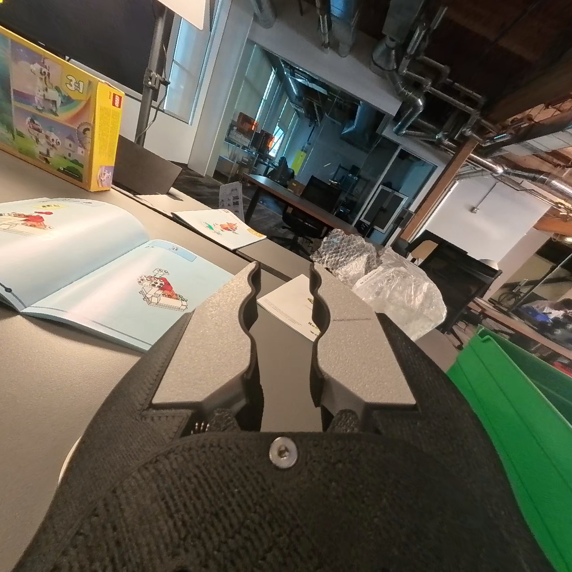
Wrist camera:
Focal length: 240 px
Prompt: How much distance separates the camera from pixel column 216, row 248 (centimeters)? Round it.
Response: 39 centimeters

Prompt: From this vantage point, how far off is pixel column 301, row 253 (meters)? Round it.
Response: 3.09 meters

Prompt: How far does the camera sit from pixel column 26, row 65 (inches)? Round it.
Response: 12 inches

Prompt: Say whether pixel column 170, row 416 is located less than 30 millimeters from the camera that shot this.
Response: No

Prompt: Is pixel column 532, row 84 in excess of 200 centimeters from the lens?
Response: Yes

